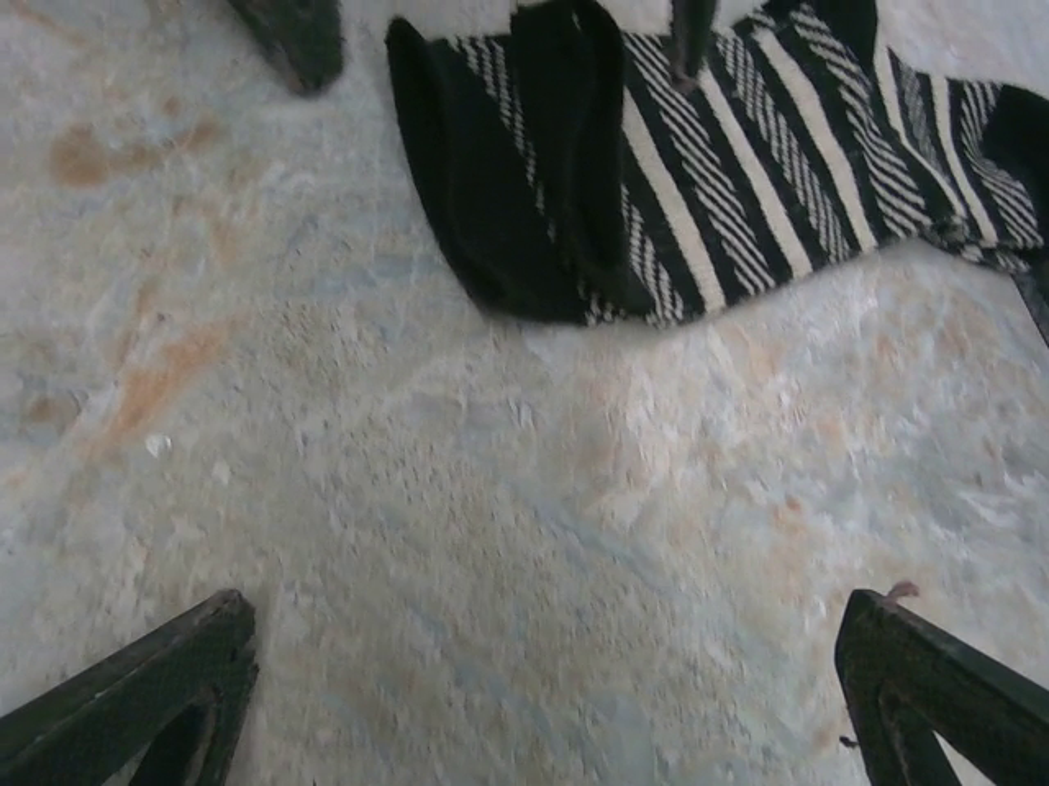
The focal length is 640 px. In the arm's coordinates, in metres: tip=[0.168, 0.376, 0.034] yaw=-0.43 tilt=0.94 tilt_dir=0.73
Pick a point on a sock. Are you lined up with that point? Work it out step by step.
Sock: pixel (689, 164)
Going straight down, the gripper lands at: (473, 632)
Gap right in the image ≈ 0.057 m
Gap up in the image ≈ 0.123 m
Image right, in the arm's axes = (cos(yaw), sin(yaw)) = (cos(-0.43), sin(-0.43)) = (0.909, -0.417)
Image up, in the arm's axes = (-sin(yaw), cos(yaw)) = (0.417, 0.909)
Move = gap right × image right + gap up × image up = 0.057 × (0.909, -0.417) + 0.123 × (0.417, 0.909) = (0.103, 0.088) m
Target = tip + move = (0.168, 0.376) + (0.103, 0.088) = (0.271, 0.464) m
Distance to move = √(0.103² + 0.088²) = 0.135 m
Lined up (within 0.02 m)? 0.135 ≥ 0.02, so no
